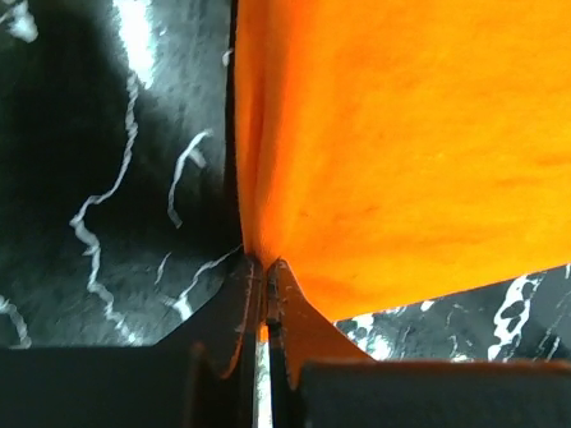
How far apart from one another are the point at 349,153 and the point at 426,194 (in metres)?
0.035

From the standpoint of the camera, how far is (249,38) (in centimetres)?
12.1

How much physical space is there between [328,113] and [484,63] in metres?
0.054

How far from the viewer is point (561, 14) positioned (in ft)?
0.514

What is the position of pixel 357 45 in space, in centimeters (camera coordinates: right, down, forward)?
(1.9, -4.5, 13.4)

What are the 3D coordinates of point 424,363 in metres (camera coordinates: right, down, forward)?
(0.010, 0.010, 0.034)

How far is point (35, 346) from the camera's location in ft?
0.436

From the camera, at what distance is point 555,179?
0.189 m

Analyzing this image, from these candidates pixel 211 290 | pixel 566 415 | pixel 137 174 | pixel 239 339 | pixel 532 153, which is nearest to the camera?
pixel 566 415

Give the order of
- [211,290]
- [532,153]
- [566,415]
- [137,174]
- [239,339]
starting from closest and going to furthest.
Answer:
[566,415] → [239,339] → [137,174] → [211,290] → [532,153]

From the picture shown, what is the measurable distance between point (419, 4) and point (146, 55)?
0.247ft

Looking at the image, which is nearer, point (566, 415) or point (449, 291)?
point (566, 415)

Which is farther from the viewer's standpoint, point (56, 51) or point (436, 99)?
point (436, 99)

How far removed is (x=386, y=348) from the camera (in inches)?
8.14

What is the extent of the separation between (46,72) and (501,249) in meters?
0.169

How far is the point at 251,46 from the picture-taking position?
0.122 m

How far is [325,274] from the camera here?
163 millimetres

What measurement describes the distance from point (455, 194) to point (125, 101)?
0.370ft

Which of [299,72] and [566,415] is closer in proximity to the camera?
[566,415]

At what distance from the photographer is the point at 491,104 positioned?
0.161 meters

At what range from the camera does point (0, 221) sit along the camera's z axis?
0.375 ft

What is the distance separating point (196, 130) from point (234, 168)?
0.016 meters

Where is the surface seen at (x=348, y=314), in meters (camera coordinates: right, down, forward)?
(0.022, 0.035, 0.174)
